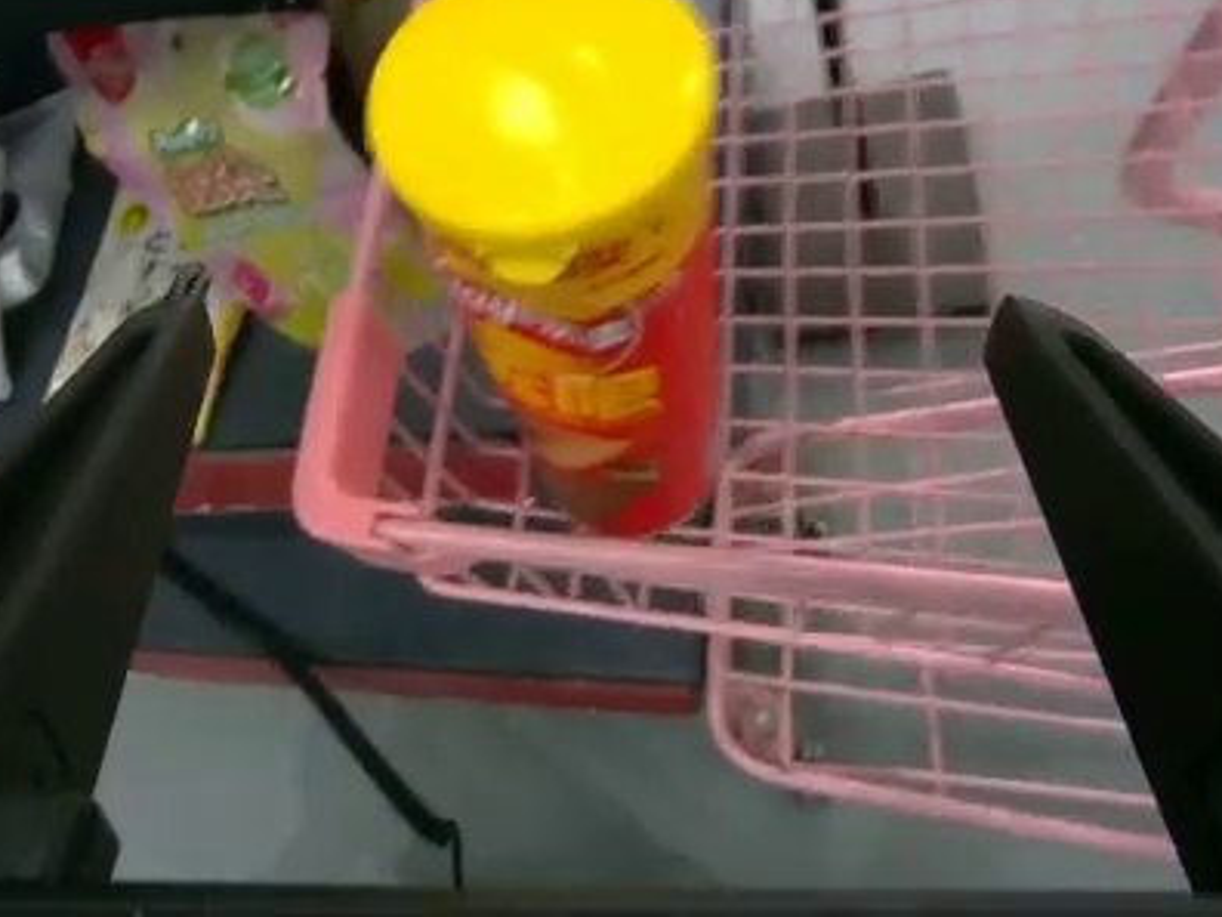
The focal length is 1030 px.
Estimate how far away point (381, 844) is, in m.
0.984
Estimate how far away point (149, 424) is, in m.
0.107
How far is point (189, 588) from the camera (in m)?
1.075
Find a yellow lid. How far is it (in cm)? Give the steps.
Position in the image: (544, 84)
Edge pixels: (402, 199), (685, 1)
Apparent span = √((685 − 402)² + (199 − 1)²) = 345 px
Physical span ≈ 7.5 cm
Depth = focal length × physical span / apparent span = 1030 × 7.5 / 345 = 22.4 cm
